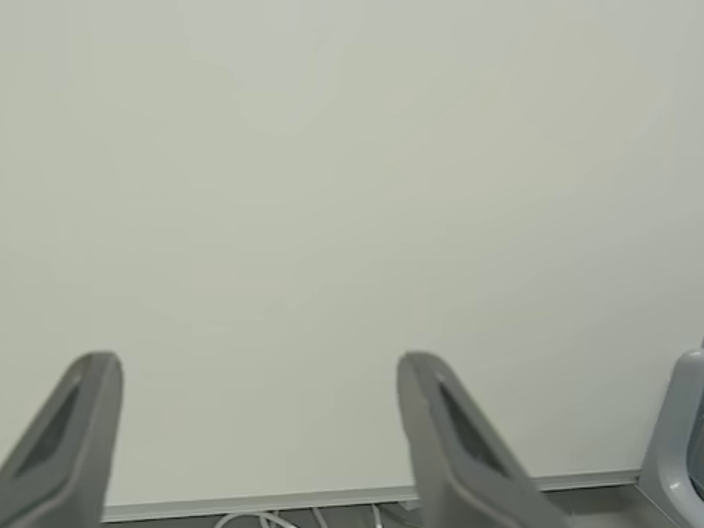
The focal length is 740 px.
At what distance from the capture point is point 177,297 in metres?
0.65

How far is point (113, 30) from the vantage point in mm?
556

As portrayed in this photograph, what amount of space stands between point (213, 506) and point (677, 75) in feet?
1.97

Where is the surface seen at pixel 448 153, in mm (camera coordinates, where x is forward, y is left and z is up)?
(665, -82, 96)

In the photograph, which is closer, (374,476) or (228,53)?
(228,53)

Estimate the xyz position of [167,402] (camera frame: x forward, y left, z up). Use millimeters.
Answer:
(683, 176, -132)

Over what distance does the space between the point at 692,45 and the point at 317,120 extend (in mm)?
342

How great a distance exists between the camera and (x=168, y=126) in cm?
59.3

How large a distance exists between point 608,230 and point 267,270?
33.3 cm

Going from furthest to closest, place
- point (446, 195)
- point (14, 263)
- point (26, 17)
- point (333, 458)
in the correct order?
1. point (333, 458)
2. point (446, 195)
3. point (14, 263)
4. point (26, 17)

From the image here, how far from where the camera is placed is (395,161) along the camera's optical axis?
2.148 ft

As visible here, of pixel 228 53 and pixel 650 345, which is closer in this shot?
pixel 228 53

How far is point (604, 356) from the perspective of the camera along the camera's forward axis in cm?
79.8

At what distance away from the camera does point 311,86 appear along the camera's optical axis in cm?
61.2

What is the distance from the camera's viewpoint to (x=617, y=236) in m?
0.74

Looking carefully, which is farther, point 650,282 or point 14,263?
point 650,282

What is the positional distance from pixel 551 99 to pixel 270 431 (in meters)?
0.40

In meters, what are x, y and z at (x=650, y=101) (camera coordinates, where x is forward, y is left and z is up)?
(0.699, -0.265, 0.145)

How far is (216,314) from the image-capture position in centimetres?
66.3

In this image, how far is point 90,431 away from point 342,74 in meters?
0.56

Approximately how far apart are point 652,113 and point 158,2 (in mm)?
444

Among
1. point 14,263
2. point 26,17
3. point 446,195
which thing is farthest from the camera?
point 446,195

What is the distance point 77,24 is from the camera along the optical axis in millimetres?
548
